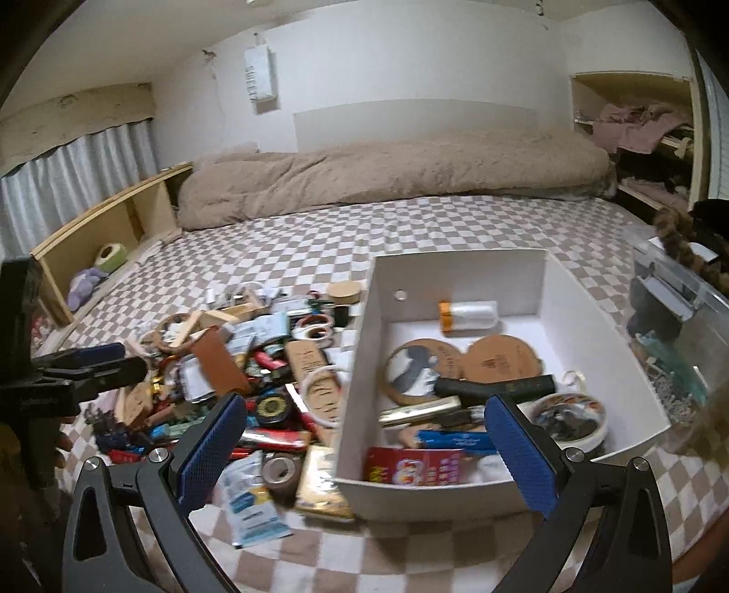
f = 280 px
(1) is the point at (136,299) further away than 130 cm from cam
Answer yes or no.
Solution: No.
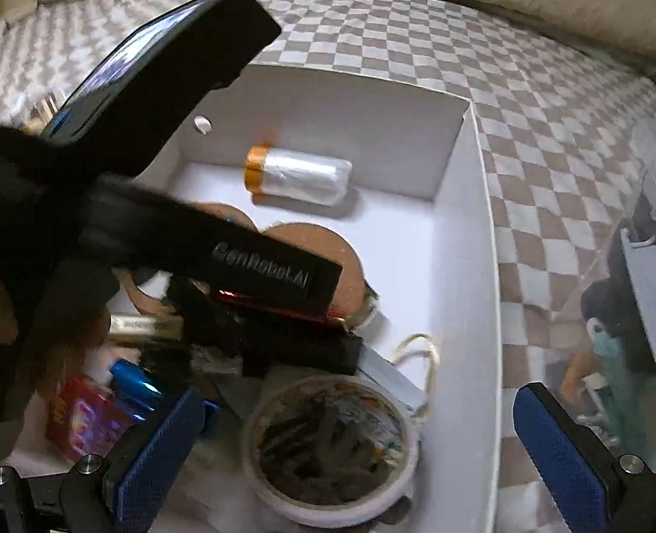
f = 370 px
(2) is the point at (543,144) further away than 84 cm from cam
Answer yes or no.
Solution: No.
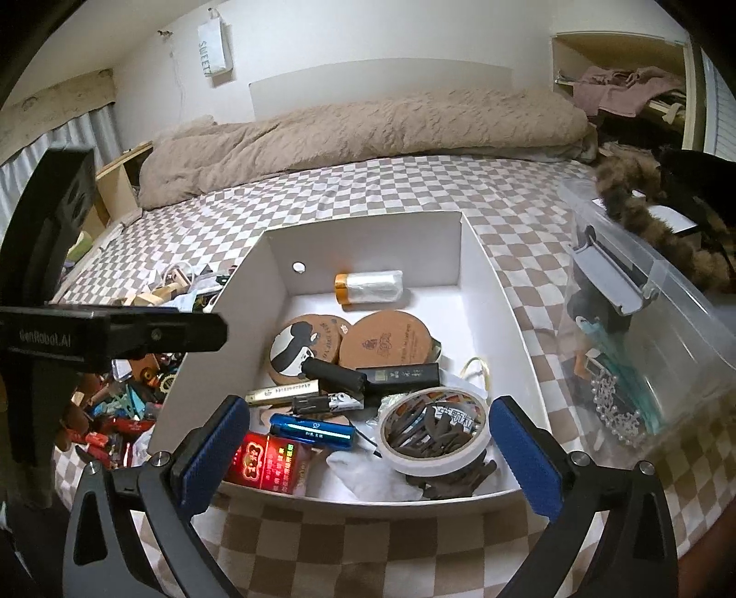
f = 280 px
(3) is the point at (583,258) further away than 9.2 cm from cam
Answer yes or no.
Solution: Yes.
